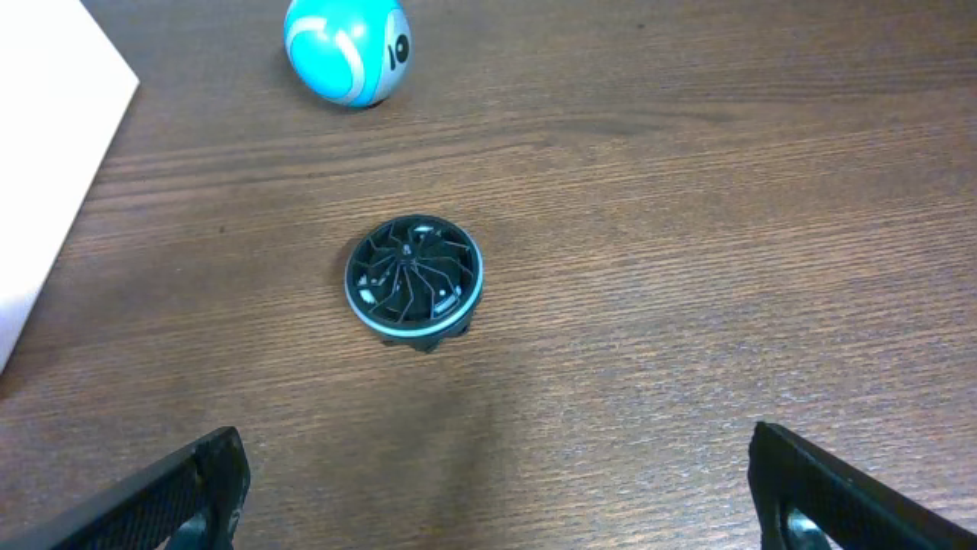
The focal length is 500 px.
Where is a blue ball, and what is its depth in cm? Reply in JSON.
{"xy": [347, 35], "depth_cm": 21.9}
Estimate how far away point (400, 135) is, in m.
0.254
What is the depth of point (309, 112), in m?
0.264
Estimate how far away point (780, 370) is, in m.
0.189
